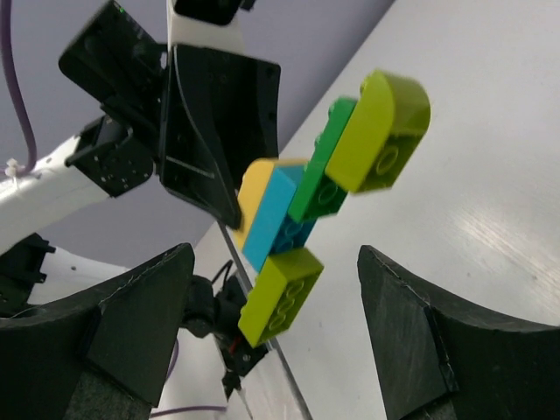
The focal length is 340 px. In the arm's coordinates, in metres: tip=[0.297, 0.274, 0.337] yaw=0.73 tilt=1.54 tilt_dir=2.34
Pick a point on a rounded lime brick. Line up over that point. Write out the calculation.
Rounded lime brick: pixel (381, 131)
Where the gripper would land: (510, 371)
Gap right in the picture ~ 0.061 m (measured parallel to the ground, though from here the point appears left of the landing spot)
Gap up in the picture ~ 0.026 m
Picture right, in the arm's axes = (cos(yaw), sin(yaw)) = (cos(0.73), sin(0.73)) = (0.745, 0.667)
Picture up, in the arm's axes = (-sin(yaw), cos(yaw)) = (-0.667, 0.745)
Move = gap right * picture right + gap up * picture up = 0.061 * (0.745, 0.667) + 0.026 * (-0.667, 0.745) = (0.028, 0.060) m
Goal = tip + move = (0.297, 0.274) + (0.028, 0.060) = (0.325, 0.334) m
Length of the move = sqrt(0.028**2 + 0.060**2) = 0.066 m
Lined up before the move (within 0.02 m)? 0.066 >= 0.02, so no
